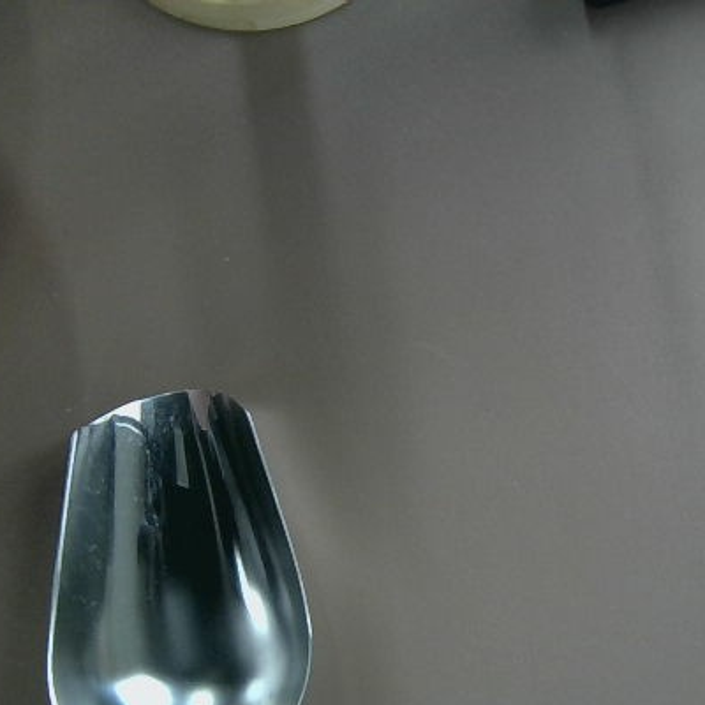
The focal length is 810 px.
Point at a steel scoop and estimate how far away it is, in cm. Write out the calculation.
Location: (182, 580)
Edges: (51, 618), (309, 618)
Size in pixels = 309 - 51 = 258 px
Actual size ≈ 9.5 cm
Depth = focal length * actual size / size in pixels = 810 * 9.5 / 258 = 29.8 cm
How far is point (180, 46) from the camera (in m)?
0.33
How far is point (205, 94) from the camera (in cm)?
32.9
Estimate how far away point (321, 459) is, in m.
0.33
